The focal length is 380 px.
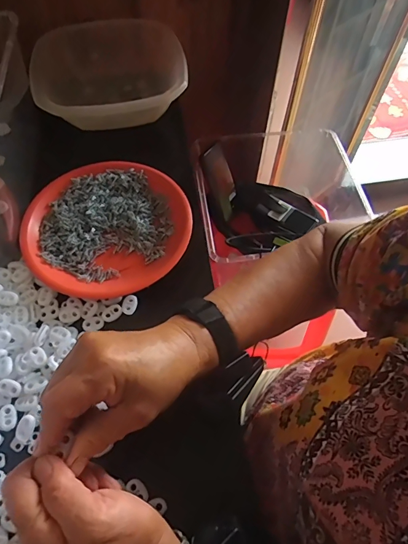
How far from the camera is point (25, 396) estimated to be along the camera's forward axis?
364 millimetres

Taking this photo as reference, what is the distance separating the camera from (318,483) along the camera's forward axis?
25.2 cm

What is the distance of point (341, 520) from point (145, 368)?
152 mm

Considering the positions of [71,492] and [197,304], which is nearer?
[71,492]

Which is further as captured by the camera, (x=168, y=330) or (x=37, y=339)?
(x=37, y=339)

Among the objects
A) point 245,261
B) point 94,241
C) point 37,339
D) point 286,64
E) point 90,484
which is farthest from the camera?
point 286,64

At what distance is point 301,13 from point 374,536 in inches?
27.72

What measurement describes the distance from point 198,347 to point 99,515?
0.424 feet

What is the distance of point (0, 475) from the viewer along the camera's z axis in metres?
0.337

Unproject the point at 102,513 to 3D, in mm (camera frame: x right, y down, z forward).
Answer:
(-60, 143, 224)

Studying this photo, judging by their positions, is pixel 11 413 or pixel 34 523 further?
pixel 11 413

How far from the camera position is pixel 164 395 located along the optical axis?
270 millimetres

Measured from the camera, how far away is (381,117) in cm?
168.6

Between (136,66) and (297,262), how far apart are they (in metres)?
0.435

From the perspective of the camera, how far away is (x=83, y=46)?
0.564 meters

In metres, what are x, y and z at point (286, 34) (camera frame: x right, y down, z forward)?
(0.142, -0.413, 0.657)

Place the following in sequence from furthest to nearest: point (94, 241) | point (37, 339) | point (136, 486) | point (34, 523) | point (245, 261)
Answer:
point (245, 261) → point (94, 241) → point (37, 339) → point (136, 486) → point (34, 523)

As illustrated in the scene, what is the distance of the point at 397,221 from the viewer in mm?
302

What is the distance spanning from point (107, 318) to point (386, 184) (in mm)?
1336

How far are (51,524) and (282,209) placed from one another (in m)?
0.673

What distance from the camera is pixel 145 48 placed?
0.578m

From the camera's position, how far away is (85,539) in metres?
0.216

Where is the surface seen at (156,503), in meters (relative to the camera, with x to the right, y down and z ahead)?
(-0.041, 0.197, 0.323)
